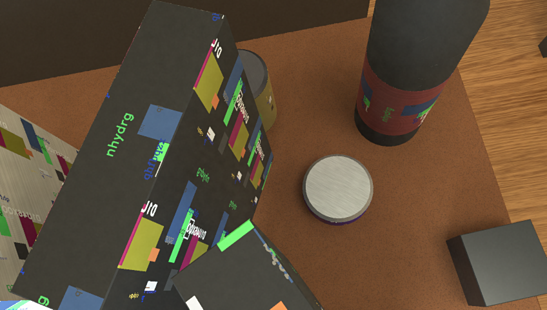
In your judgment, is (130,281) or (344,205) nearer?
(130,281)

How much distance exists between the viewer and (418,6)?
0.298 m

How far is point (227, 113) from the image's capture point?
1.048 ft

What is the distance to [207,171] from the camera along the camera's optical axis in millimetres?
311

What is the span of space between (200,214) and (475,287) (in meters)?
0.305

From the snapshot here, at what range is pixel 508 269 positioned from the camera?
0.420 meters

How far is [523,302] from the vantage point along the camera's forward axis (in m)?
0.456

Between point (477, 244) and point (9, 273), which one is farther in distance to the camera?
point (477, 244)

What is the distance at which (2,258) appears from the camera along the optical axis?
0.260 m

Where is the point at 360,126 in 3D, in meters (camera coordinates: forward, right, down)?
(0.524, 0.113, -0.037)

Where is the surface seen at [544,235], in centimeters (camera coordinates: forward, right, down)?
(134.9, 90.4, 26.8)

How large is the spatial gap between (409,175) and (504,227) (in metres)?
0.122

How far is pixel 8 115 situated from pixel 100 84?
0.819ft

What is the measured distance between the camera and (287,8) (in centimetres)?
100.0

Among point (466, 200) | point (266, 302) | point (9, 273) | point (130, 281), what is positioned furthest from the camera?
point (466, 200)

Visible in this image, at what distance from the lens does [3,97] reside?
2.042 feet

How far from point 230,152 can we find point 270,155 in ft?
0.555
